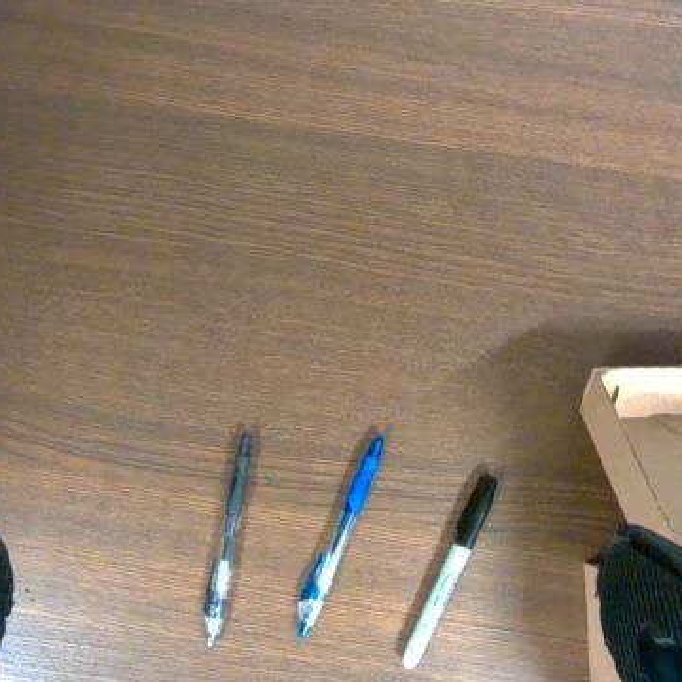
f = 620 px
Q1. The grey pen at (220,578) is the target. How far do I shift sideways and vertically to align? No need to be exact.
A1. 6 centimetres left, then 26 centimetres down.

Q2. How far forward, along the gripper's axis, is the grey pen at (220,578) from the tips of the jaws? No need to be exact.
A2. Roughly 23 centimetres.

Q3. tcp to the blue pen at (317,588) along the approach axis, how far
No need to be exact.
A3. Roughly 23 centimetres.

Q4. To point directly at the blue pen at (317,588), which way does the arm need to shift in the wrist camera view, upward or downward?
A4. Down.

